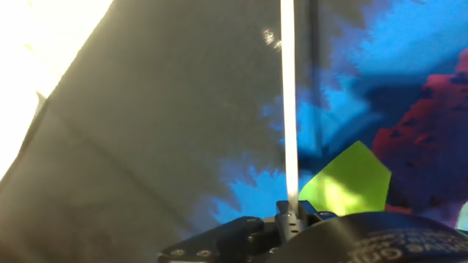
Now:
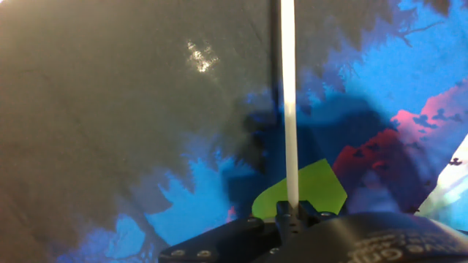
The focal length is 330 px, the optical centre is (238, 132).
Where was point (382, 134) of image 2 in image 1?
[417, 106]
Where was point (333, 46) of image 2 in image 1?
[335, 32]
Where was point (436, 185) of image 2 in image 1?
out of view
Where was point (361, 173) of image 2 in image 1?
[404, 152]
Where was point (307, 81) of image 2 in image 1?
[318, 75]
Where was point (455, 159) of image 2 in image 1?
out of view
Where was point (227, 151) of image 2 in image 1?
[259, 161]
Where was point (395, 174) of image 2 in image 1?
[444, 144]
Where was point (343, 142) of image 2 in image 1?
[374, 125]
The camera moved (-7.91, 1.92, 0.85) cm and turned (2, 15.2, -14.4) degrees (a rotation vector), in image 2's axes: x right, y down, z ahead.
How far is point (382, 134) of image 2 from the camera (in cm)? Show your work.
Match in image 1: (417, 106)
Lens distortion: small
Without the rotation = (417, 106) rotated by (-2, -15.2, 14.4) degrees = (316, 150)
Parallax in x = 316 − 382 = -66 px
Pixels from centre = 316 − 238 = 78 px
Depth = (focal length × move right − pixels from centre × move ahead) / parallax = (330 × (-7.91) − 78 × 0.85) / (-66) = (-2610.3 − 66.3) / (-66) = -2676.6 / (-66) = 40.6 cm
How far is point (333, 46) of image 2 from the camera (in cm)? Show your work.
Match in image 1: (335, 32)
Lens distortion: small
Without the rotation = (335, 32) rotated by (-2, -15.2, 14.4) degrees = (264, 64)
Parallax in x = 264 − 333 = -69 px
Pixels from centre = 264 − 238 = 26 px
Depth = (focal length × move right − pixels from centre × move ahead) / parallax = (330 × (-7.91) − 26 × 0.85) / (-69) = (-2610.3 − 22.1) / (-69) = -2632.4 / (-69) = 38.2 cm
